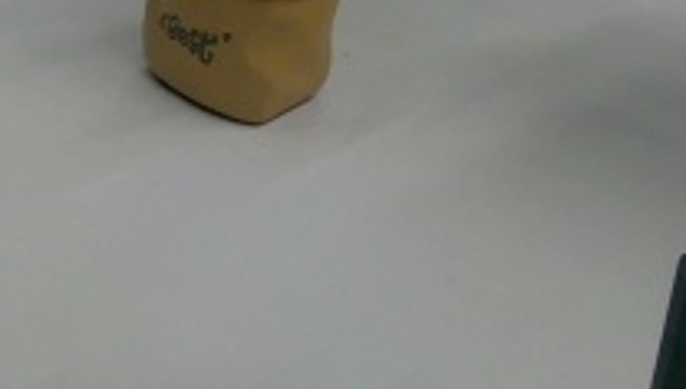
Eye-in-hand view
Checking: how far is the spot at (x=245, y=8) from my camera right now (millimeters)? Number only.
276
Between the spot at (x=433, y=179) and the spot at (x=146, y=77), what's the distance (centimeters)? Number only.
13.8
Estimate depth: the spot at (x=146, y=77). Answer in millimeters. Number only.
324
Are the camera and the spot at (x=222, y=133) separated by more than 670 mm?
Nope.
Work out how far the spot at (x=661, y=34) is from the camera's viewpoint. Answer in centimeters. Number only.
48.9
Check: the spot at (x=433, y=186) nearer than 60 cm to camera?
Yep.
